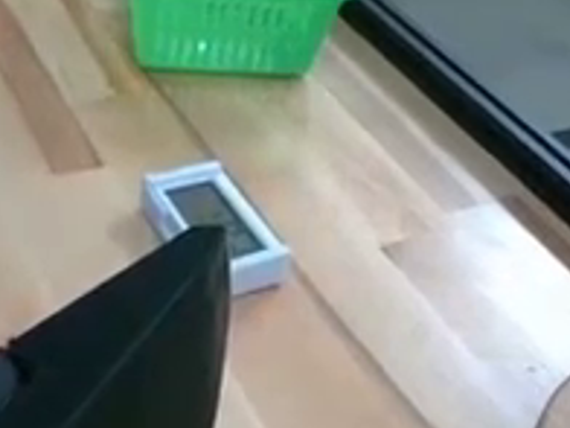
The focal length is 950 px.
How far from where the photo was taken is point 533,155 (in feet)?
1.484

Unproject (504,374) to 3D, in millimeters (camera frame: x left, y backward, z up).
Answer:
(-82, -353, -59)

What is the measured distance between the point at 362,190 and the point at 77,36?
0.177 meters

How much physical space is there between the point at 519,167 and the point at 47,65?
23.6cm

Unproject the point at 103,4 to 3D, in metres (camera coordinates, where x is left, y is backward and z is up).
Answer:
(0.099, -0.526, 0.116)

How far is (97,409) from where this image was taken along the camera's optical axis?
2.78 inches

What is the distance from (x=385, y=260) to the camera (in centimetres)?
39.4

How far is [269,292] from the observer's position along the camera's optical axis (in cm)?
37.0

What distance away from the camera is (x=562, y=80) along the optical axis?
234.2 centimetres

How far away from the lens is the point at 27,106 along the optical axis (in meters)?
0.441

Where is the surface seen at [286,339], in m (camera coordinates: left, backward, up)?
(-0.002, -0.352, -0.045)

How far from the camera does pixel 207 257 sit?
0.321 feet

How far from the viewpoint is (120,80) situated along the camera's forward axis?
471 millimetres

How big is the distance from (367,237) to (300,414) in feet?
0.334

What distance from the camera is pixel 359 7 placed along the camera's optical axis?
0.557 m
